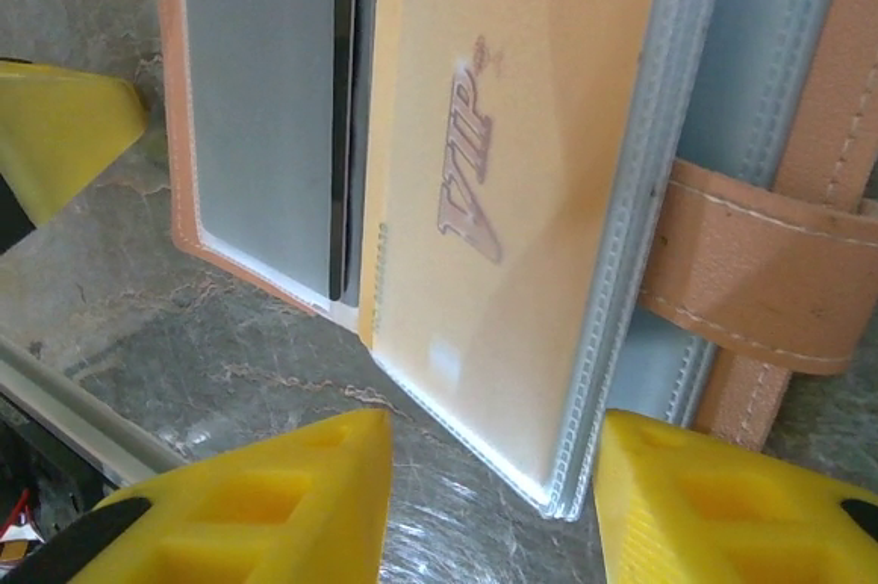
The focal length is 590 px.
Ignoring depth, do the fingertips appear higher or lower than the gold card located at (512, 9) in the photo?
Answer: Lower.
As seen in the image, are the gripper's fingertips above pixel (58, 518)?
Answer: Yes.
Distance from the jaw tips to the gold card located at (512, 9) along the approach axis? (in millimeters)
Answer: 16 millimeters.
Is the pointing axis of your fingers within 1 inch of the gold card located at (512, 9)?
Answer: No.
